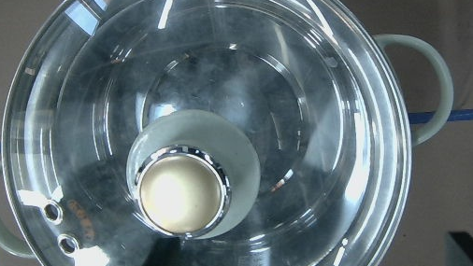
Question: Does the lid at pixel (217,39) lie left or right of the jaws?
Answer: Left.

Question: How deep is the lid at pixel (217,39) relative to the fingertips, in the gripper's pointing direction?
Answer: ~17.7 cm.

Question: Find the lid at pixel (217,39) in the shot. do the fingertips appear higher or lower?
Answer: Lower.

